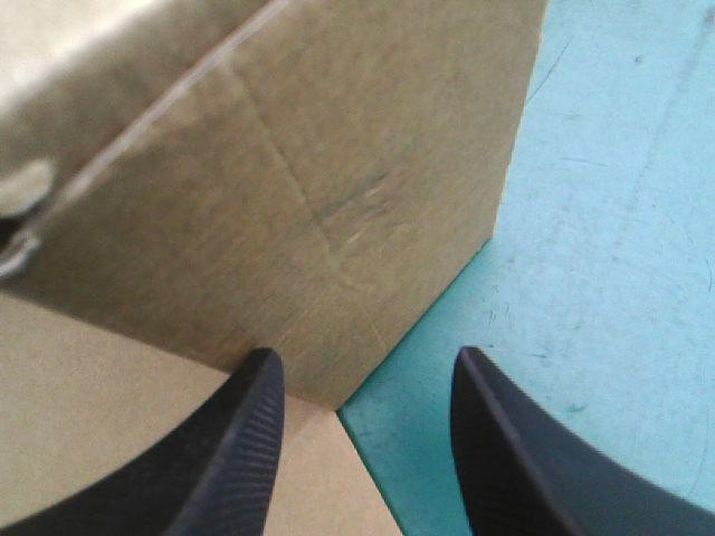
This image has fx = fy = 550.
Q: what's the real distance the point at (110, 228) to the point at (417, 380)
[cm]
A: About 17.5 cm
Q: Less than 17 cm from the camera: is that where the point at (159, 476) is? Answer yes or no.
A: Yes
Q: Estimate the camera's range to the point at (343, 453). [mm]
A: About 222 mm
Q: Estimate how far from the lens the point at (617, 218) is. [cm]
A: About 23.1 cm
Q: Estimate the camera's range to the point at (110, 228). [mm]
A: About 72 mm
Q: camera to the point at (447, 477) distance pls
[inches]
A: About 8.5 in
